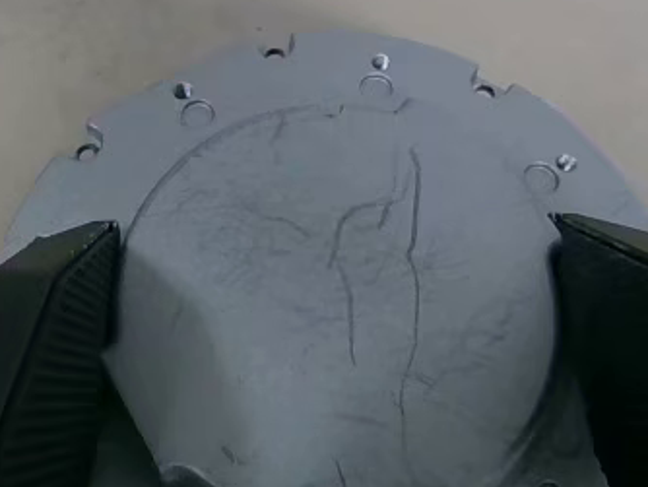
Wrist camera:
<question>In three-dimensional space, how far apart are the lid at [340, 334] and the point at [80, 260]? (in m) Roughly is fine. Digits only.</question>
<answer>0.03</answer>
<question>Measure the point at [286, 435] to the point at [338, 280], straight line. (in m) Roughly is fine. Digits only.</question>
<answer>0.02</answer>
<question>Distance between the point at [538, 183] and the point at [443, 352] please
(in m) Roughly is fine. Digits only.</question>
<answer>0.03</answer>
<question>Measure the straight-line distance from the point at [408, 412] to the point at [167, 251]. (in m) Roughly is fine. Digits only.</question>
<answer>0.03</answer>
